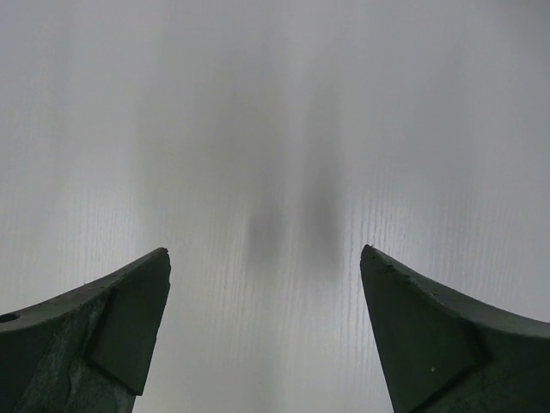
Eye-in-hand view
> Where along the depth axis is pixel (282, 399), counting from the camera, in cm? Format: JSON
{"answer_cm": 25.0}
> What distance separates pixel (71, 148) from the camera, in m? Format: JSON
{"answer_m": 0.259}
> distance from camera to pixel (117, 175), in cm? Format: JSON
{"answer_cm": 25.6}
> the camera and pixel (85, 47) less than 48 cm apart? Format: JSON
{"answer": true}
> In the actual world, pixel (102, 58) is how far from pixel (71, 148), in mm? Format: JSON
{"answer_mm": 73}
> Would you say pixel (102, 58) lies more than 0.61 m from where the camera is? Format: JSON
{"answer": false}
